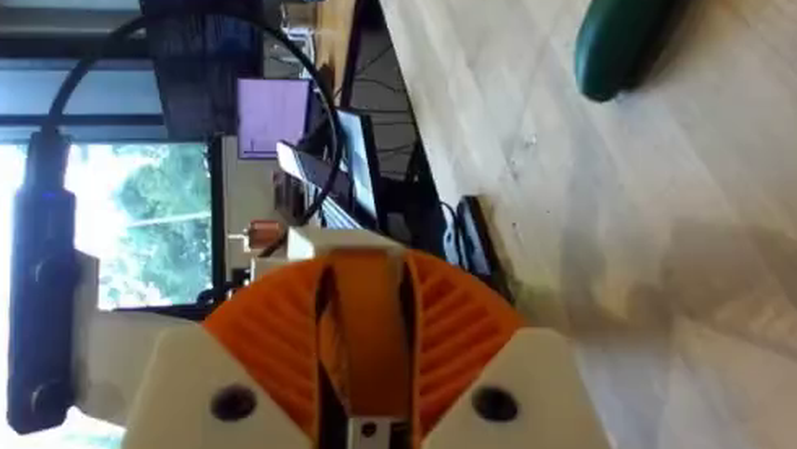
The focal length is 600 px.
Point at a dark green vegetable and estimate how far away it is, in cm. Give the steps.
Pixel: (635, 28)
Edges: (590, 5), (665, 41)
Apparent span = √((665 - 590)² + (41 - 5)²) = 83 px
Physical span ≈ 3.9 cm
Depth = focal length · physical span / apparent span = 600 · 3.9 / 83 = 28.2 cm
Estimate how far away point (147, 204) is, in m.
3.268
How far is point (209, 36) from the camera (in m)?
1.999
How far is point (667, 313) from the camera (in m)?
0.280
